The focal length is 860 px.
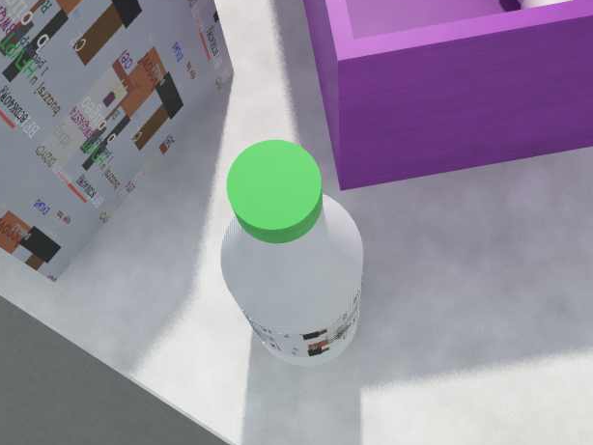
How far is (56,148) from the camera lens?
409 millimetres

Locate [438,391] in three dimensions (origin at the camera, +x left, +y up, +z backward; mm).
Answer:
(-78, -93, -474)

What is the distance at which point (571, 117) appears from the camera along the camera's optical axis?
455mm

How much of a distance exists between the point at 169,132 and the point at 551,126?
0.718 ft

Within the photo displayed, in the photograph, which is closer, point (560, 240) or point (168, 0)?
point (168, 0)

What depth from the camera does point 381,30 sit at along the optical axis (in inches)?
21.04

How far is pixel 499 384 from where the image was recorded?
47.4 centimetres

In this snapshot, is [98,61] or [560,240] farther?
[560,240]

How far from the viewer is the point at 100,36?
381 mm

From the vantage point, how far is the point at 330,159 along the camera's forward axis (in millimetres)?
516

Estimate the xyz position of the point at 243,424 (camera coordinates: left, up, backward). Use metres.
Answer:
(0.029, -0.111, -0.475)

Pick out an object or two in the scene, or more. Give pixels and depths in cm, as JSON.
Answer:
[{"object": "bottle", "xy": [291, 255], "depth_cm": 29.8}]

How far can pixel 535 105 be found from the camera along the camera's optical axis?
431 millimetres

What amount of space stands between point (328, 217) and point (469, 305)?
0.622ft

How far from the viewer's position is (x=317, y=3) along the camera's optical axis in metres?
0.412

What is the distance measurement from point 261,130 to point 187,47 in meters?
0.082

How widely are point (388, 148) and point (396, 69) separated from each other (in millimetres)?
93
